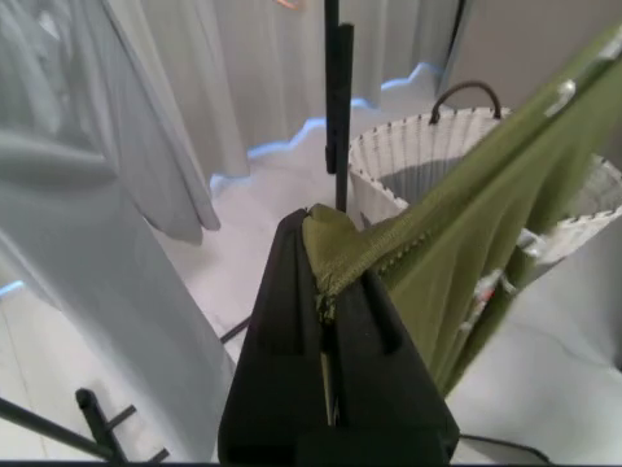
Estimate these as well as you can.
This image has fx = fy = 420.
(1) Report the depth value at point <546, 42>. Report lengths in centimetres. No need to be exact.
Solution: 135 cm
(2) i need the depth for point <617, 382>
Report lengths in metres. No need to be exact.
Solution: 1.04 m
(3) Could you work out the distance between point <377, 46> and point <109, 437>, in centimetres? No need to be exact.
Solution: 147 cm
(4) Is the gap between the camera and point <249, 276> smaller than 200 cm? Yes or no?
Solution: Yes
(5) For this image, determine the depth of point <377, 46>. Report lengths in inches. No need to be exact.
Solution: 60 in
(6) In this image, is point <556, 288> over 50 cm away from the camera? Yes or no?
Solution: Yes
